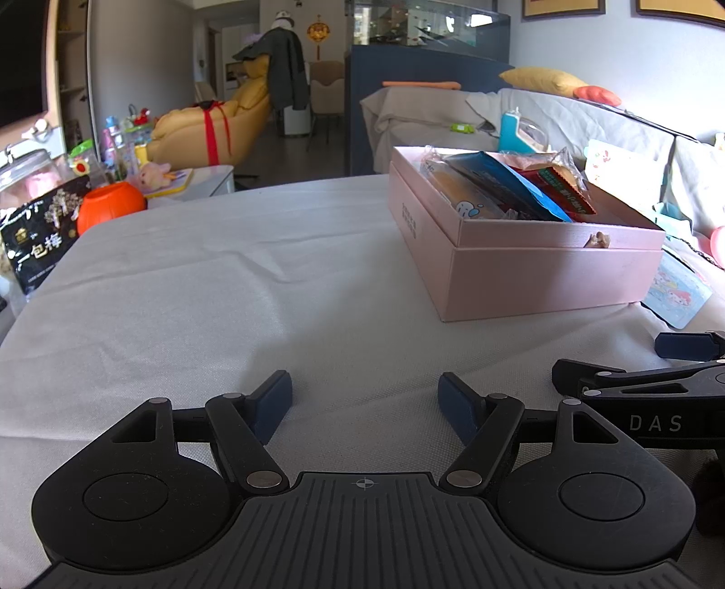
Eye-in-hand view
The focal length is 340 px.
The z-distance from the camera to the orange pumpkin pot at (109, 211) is 453 millimeters.
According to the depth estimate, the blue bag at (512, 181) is 203 millimeters from the camera.
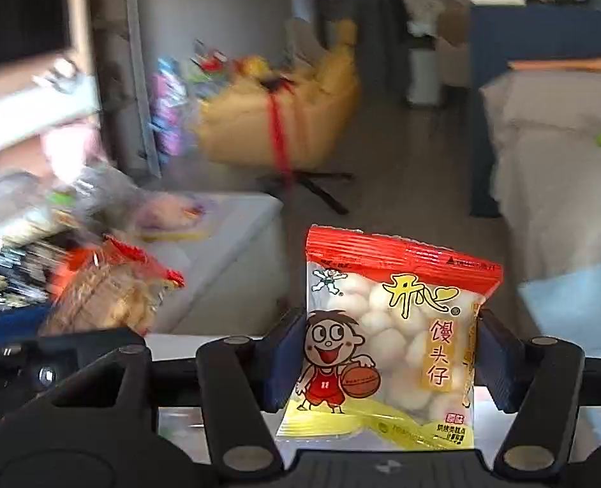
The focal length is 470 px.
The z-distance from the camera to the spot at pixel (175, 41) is 3247 millimeters.
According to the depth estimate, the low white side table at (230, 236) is 1106 millimeters from the camera.
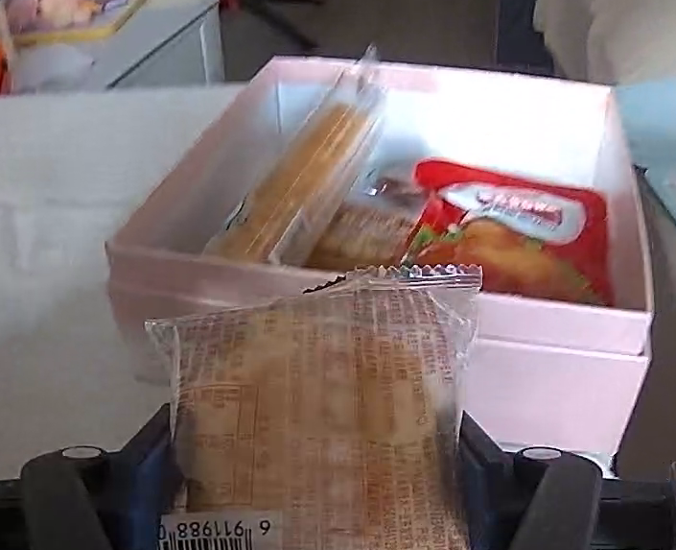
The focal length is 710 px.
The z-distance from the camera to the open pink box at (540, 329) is 223 millimeters.
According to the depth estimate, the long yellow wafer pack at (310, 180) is 315 millimeters from the camera.
